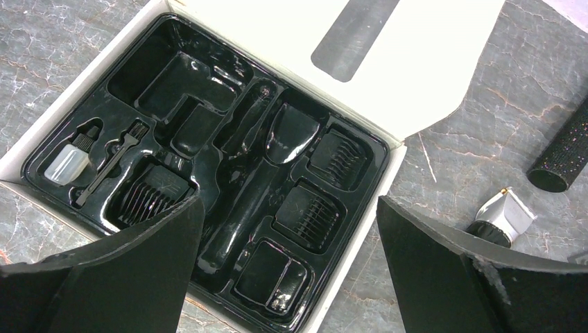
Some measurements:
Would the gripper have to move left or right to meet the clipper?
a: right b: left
a
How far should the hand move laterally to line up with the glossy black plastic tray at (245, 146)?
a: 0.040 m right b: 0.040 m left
b
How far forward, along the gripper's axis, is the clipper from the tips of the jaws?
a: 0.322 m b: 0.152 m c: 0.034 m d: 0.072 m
d
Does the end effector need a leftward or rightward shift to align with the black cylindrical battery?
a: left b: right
b
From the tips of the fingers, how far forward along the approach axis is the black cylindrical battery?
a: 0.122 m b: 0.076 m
a
